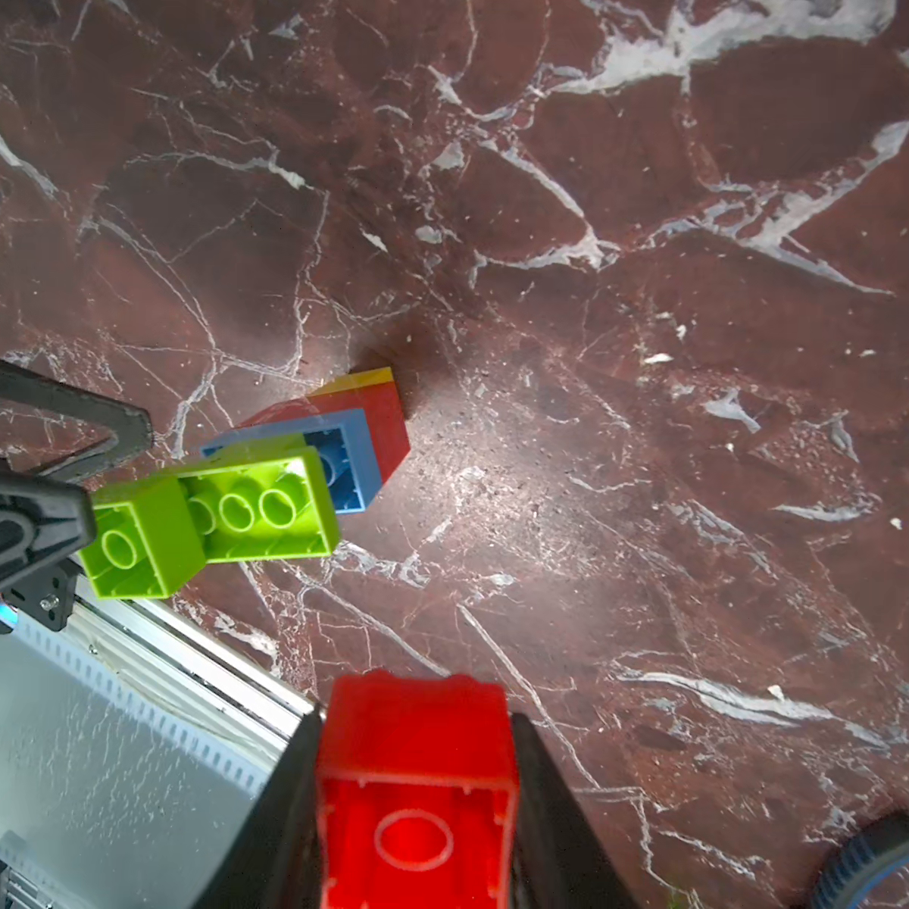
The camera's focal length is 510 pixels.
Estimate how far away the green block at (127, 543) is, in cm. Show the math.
Real size ≈ 3.9 cm
Edge pixels: (79, 556), (195, 527)
Size in pixels = √((195 − 79)² + (556 − 527)²) = 120 px
Depth = focal length × real size ÷ size in pixels = 510 × 3.9 ÷ 120 = 16.6 cm
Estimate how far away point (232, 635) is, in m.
0.381
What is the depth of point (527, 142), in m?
0.220
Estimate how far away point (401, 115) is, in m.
0.231
